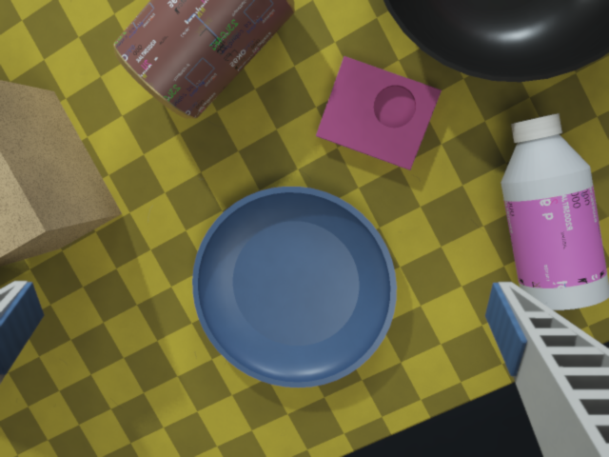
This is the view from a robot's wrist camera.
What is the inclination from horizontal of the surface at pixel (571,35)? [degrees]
45
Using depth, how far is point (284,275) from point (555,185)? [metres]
0.206
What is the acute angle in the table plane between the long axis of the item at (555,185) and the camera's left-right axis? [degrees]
77
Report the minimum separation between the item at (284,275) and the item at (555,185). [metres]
0.085
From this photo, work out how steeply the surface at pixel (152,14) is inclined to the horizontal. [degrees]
30
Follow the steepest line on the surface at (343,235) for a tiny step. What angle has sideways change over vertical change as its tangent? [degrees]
70
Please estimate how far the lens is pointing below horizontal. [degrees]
80
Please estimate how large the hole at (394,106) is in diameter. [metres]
0.030
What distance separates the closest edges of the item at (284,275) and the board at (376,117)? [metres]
0.037
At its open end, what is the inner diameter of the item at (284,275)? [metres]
0.150
